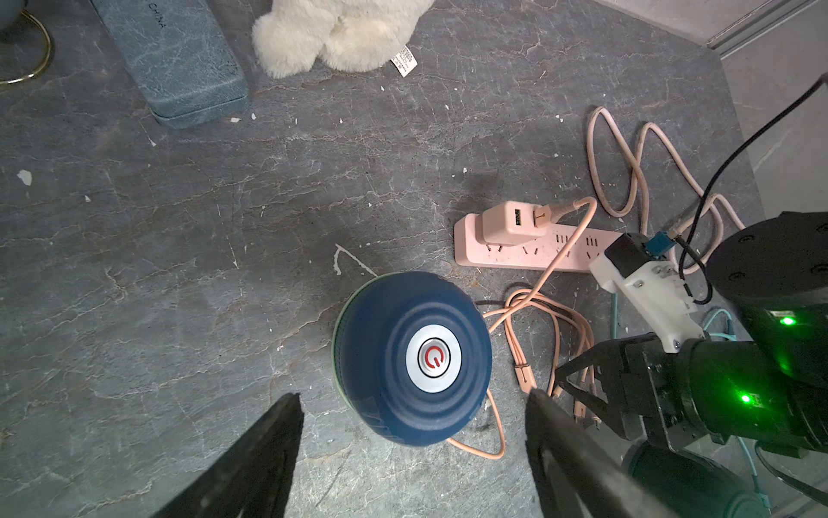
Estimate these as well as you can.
Looking at this frame, how far are the fingertips from the navy blue domed grinder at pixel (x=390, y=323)?
Answer:
4.7 centimeters.
